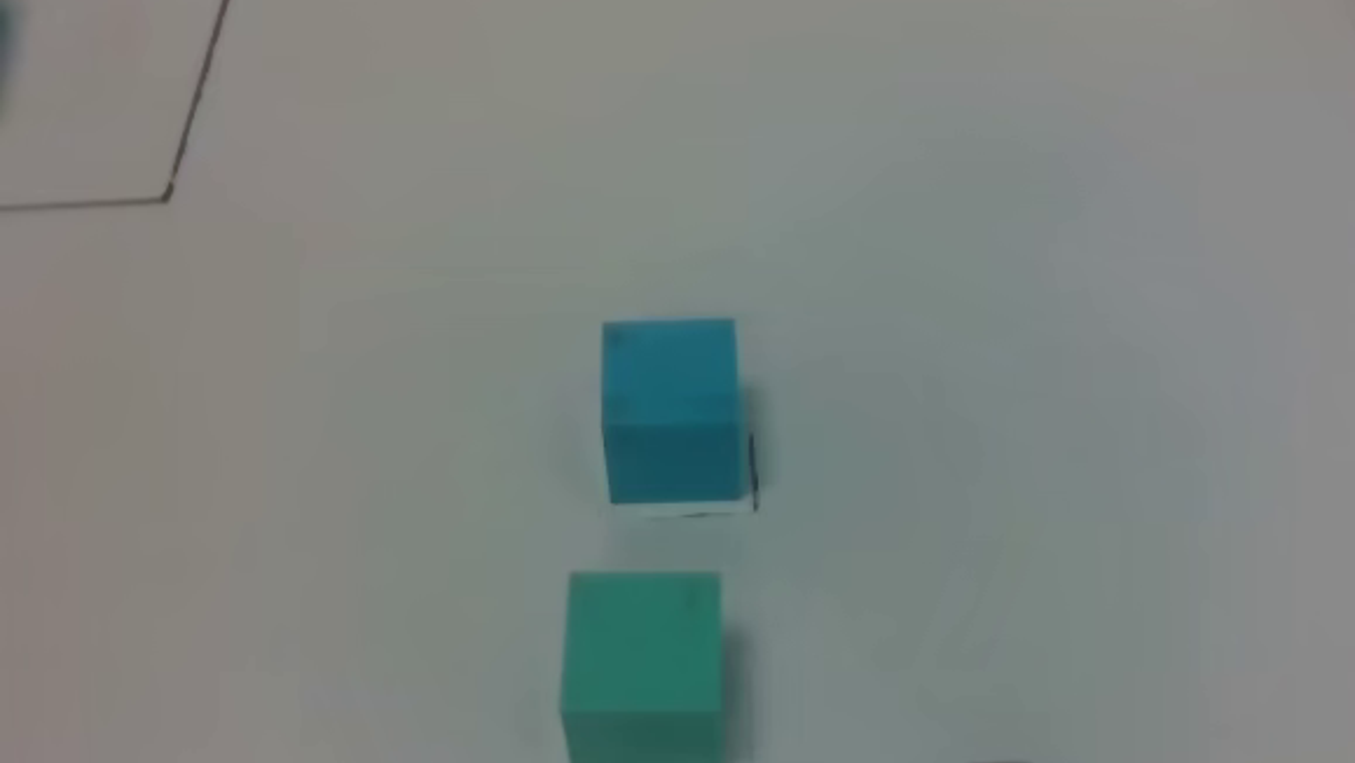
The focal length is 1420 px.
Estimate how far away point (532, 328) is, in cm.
48.5
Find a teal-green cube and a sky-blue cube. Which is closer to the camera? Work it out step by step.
Teal-green cube: pixel (644, 672), depth: about 36.0 cm
Sky-blue cube: pixel (672, 408), depth: about 40.9 cm
Compare the depths: 36.0 < 40.9
Answer: teal-green cube
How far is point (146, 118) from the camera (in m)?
0.545
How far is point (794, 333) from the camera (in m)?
0.487
